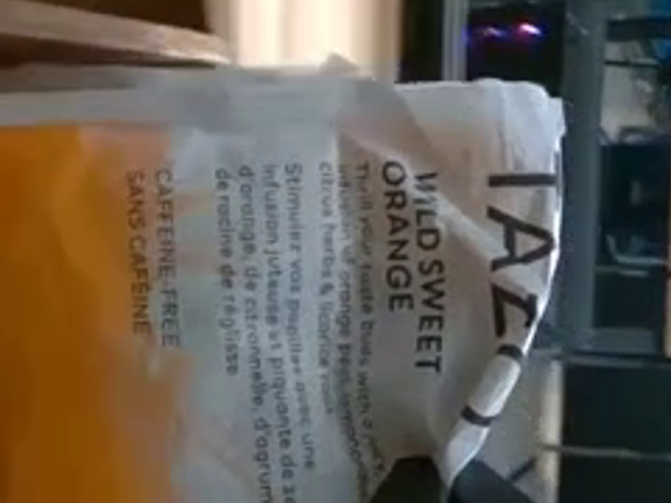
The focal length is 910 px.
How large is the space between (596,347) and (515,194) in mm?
2919

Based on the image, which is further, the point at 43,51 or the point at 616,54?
the point at 616,54

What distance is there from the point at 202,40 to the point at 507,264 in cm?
5.5

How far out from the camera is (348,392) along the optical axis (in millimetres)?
108

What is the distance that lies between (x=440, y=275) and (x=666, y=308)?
2879mm

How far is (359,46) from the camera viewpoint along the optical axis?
0.329 metres

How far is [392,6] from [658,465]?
12.269ft

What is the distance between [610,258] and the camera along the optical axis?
295.3 centimetres

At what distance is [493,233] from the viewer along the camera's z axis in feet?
0.359

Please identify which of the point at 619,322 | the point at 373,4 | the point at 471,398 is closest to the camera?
the point at 471,398

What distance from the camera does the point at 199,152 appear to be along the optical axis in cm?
11.0

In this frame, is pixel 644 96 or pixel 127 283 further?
pixel 644 96

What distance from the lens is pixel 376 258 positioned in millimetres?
109

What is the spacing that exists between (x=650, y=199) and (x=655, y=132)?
0.691ft

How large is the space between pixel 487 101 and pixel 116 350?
5.4 cm

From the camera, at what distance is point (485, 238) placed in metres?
0.109

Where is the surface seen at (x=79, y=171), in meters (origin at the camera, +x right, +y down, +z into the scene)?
(-0.030, -0.009, 0.109)

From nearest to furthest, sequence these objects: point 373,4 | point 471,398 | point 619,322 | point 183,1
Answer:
point 471,398, point 183,1, point 373,4, point 619,322

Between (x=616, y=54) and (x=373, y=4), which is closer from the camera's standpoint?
(x=373, y=4)

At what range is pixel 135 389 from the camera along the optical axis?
0.356ft

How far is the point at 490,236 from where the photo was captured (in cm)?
10.9

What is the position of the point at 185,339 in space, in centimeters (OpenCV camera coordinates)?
(-1.8, 1.1, 10.9)

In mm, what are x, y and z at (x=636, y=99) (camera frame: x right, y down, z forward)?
(954, -479, 2913)
